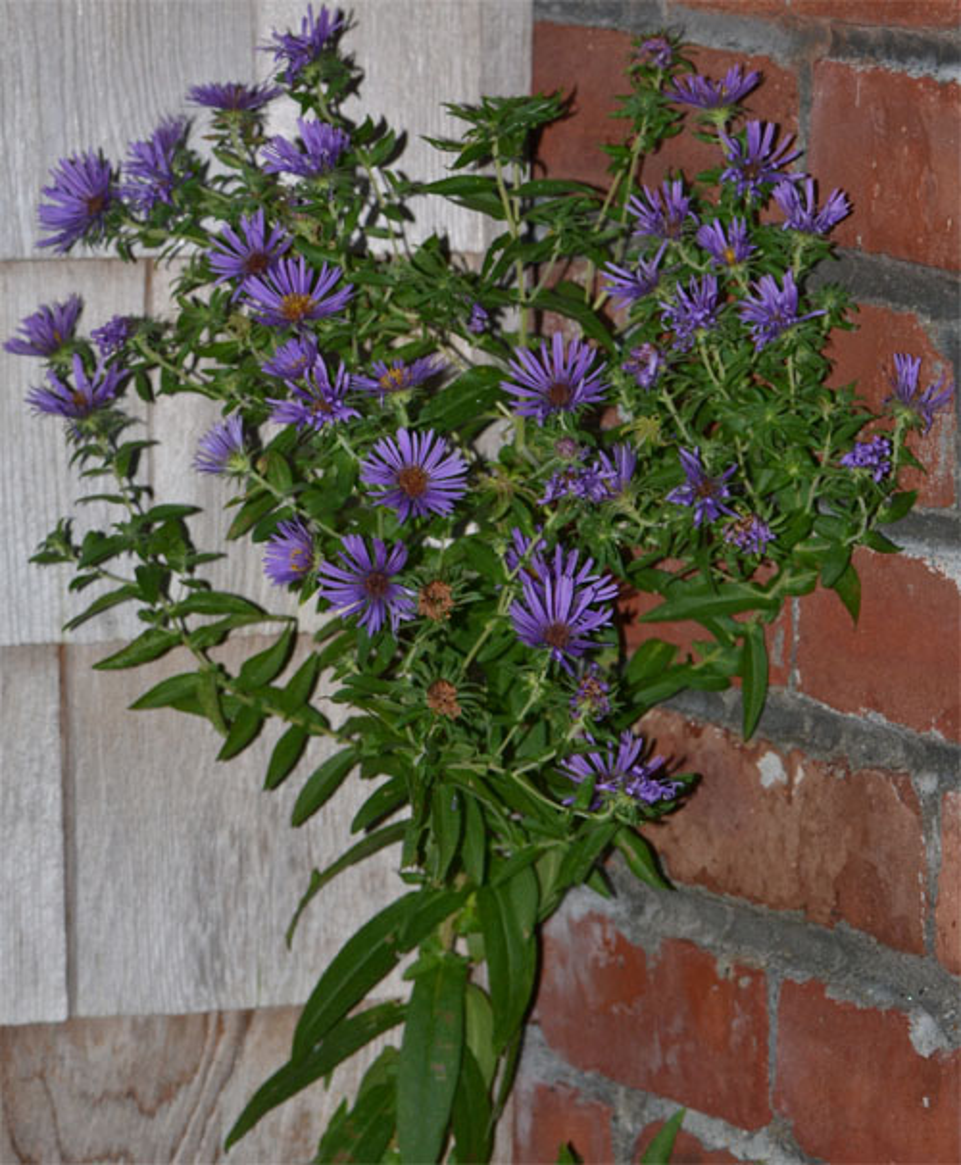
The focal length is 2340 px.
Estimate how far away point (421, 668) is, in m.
1.077
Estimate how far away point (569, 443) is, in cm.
107.6
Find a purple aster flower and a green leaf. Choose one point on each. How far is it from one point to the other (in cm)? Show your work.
Purple aster flower: at (621, 773), depth ≈ 109.3 cm
Green leaf: at (510, 948), depth ≈ 117.1 cm
Offset across the image ≈ 10.7 cm
Depth offset = 117.1 - 109.3 = 7.8 cm
Distance = √(offset across the image² + depth offset²) = √(10.7² + 7.8²) = 13.2 cm
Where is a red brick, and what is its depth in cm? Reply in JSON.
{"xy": [794, 833], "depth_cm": 117.1}
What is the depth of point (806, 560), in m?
1.125
